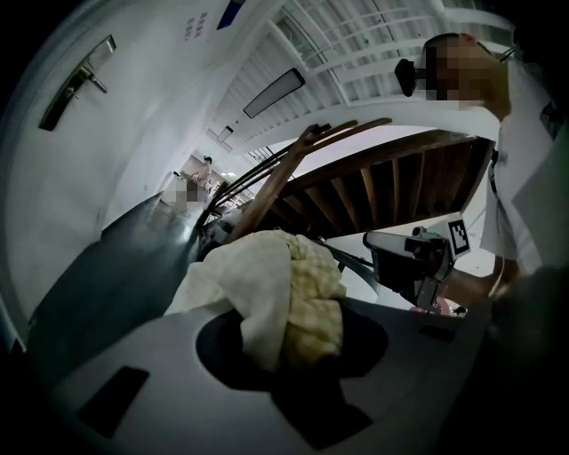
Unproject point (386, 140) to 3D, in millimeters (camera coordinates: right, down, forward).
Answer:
(902, -773, 913)

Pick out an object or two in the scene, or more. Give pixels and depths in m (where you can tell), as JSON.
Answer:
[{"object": "clothes", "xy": [285, 285]}, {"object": "wooden staircase", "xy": [374, 177], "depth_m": 1.174}]

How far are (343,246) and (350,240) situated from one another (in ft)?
0.494

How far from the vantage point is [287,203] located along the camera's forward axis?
1.541 metres

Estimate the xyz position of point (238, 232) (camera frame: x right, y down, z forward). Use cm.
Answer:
(-47.8, 5.8, 132.4)

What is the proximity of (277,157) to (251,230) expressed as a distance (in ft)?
3.698

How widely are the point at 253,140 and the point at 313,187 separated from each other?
100.55 inches

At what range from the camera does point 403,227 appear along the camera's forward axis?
5.096 ft

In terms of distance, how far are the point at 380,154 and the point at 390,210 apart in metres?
0.867

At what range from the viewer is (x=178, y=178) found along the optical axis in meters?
2.662

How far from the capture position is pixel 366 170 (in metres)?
1.059

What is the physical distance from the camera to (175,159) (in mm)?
2308

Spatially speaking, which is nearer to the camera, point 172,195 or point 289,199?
point 289,199

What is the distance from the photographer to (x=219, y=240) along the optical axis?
5.044 feet

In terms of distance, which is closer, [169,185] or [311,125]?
[311,125]

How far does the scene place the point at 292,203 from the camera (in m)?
1.575

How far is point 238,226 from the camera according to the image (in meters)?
1.348
